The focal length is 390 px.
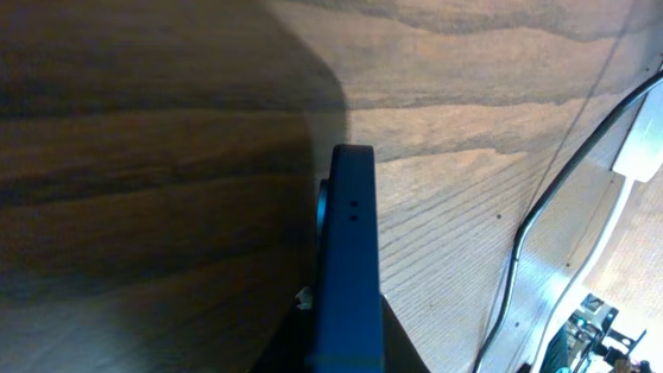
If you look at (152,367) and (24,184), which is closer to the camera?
(24,184)

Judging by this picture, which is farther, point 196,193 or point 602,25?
point 602,25

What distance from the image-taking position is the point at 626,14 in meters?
0.171

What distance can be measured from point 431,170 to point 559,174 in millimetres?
134

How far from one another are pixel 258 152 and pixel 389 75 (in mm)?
34

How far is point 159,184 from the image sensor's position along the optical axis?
0.195 feet

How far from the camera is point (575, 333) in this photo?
1.991m

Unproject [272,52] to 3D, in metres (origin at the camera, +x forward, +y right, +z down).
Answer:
(0.062, -0.009, -0.022)

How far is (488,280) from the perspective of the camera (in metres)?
0.209

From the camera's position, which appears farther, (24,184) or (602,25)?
(602,25)

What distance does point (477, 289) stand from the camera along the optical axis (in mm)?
200

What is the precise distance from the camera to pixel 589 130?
0.214 metres

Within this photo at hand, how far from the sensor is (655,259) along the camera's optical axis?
26.01 inches

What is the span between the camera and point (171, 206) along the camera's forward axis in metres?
0.062

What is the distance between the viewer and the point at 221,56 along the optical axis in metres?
0.057

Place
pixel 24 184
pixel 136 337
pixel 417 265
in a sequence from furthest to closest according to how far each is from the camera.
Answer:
pixel 417 265 > pixel 136 337 > pixel 24 184

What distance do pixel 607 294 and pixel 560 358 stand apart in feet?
4.365

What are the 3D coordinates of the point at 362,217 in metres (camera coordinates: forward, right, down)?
(0.065, 0.005, 0.005)

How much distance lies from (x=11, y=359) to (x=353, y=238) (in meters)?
0.052

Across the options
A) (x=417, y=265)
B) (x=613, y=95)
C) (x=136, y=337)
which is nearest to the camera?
(x=136, y=337)

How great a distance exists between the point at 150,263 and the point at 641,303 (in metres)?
0.902

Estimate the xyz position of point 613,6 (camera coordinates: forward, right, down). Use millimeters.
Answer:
(155, 118, -75)

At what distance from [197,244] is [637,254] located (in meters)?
0.850
